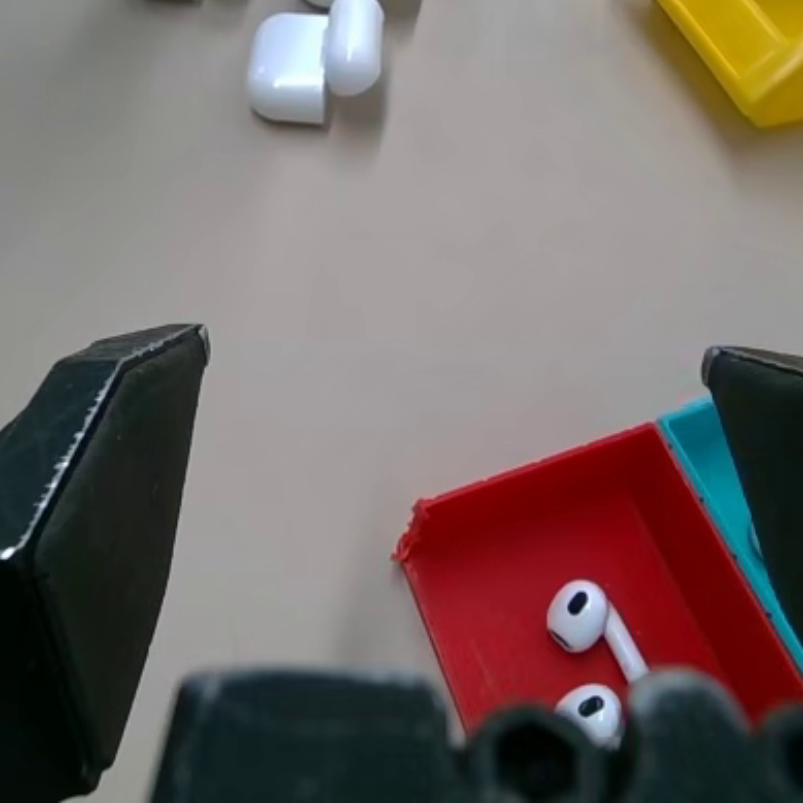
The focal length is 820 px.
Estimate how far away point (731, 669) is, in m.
0.206
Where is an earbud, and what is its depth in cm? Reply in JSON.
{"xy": [581, 618], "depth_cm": 20.5}
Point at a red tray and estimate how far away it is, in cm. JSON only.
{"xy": [607, 512], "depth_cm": 23.2}
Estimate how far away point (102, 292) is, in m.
0.266
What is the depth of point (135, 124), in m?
0.309
